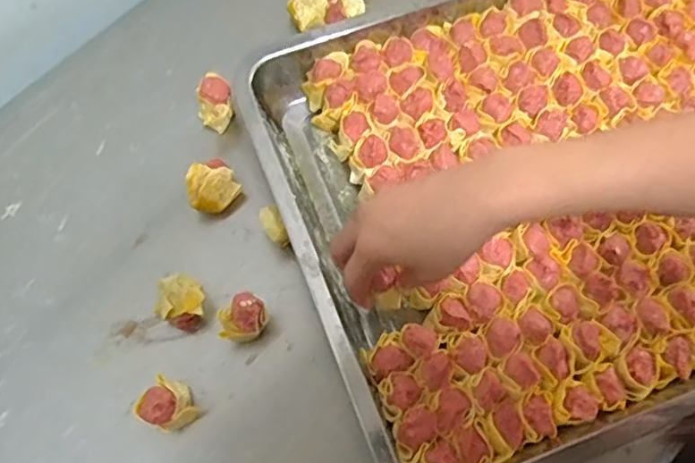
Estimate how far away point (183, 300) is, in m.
0.448
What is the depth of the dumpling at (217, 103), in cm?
51.7
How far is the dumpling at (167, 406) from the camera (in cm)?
44.4
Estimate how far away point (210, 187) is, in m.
0.480
